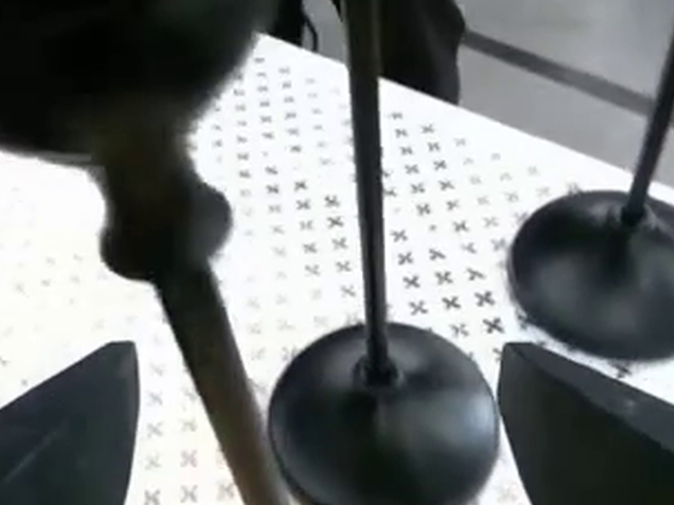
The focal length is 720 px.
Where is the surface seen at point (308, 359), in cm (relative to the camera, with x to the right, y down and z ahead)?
(-1.0, 3.4, 22.8)

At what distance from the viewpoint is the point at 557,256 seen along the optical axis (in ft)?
0.791

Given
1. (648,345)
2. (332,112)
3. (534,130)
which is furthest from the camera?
(534,130)

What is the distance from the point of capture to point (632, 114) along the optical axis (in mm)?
1828

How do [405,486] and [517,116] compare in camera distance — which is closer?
[405,486]

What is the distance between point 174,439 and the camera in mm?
223

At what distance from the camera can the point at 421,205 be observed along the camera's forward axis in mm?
280

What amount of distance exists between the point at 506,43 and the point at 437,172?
75.62 inches

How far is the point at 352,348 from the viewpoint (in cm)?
22.5

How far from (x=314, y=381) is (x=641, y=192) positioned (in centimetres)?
11.4

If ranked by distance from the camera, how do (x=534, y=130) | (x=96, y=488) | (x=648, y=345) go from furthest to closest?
1. (x=534, y=130)
2. (x=648, y=345)
3. (x=96, y=488)

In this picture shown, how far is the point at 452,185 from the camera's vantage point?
0.934 ft

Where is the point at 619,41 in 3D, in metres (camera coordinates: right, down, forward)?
(0.765, -0.578, 2.035)

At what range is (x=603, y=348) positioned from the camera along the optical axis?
0.229 meters

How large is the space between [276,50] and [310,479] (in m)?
0.221

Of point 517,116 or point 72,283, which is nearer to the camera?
point 72,283

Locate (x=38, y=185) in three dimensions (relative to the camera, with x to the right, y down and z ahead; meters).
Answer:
(-0.132, -0.030, 0.306)

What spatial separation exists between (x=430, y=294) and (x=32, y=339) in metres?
0.144

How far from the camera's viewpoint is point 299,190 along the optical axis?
0.955 feet

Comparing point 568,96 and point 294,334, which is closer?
point 294,334

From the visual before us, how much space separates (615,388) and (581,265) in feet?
0.497

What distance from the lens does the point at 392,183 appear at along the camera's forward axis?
11.36 inches

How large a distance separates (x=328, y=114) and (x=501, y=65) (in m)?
1.806
